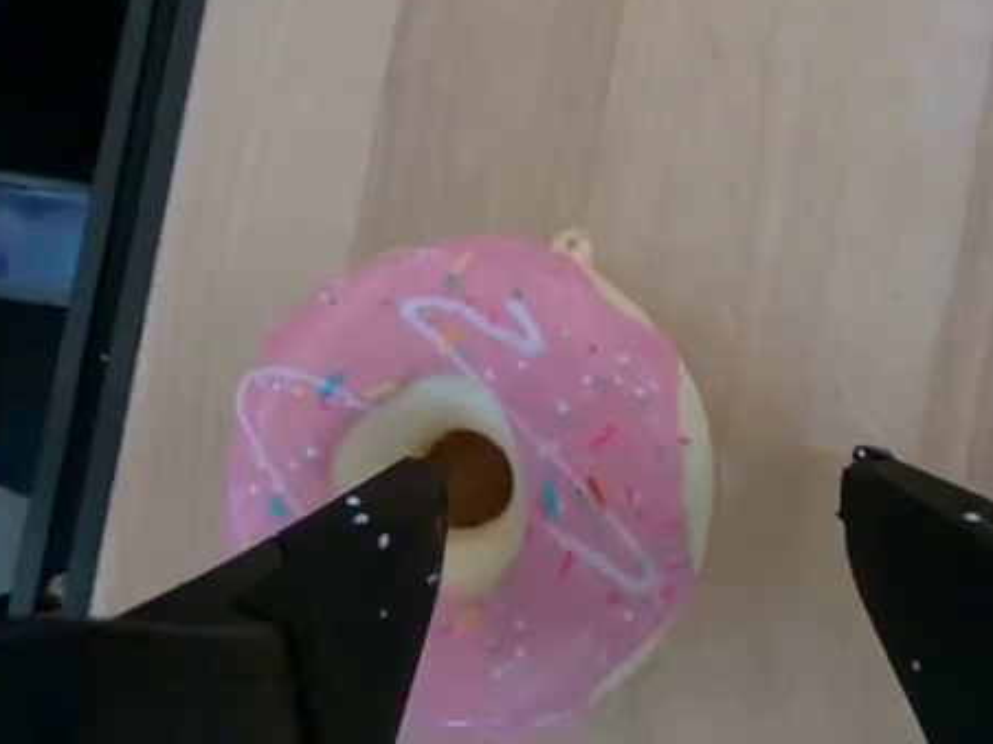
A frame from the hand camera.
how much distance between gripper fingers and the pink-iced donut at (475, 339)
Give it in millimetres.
33
